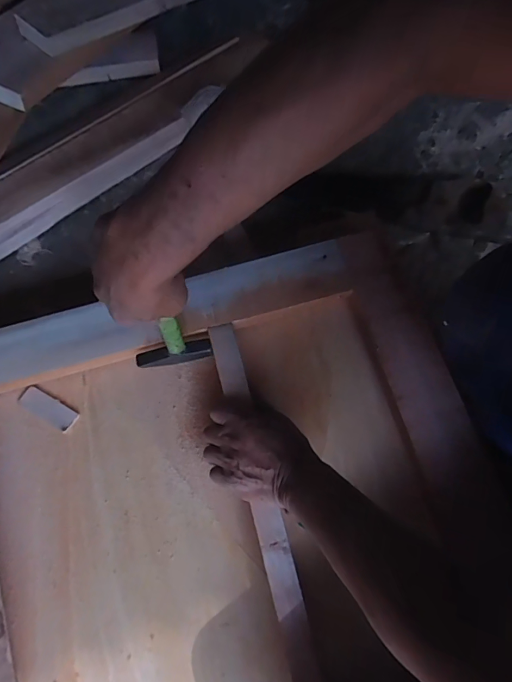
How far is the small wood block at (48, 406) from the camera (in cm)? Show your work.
Endpoints: (22, 392), (73, 424)
Actual size ≈ 7.8 cm
Size in the image = √((73 - 22)² + (424 - 392)²) = 60 px
Focal length ≈ 430 px
Depth = focal length × actual size / size in the image = 430 × 7.8 / 60 = 55.9 cm
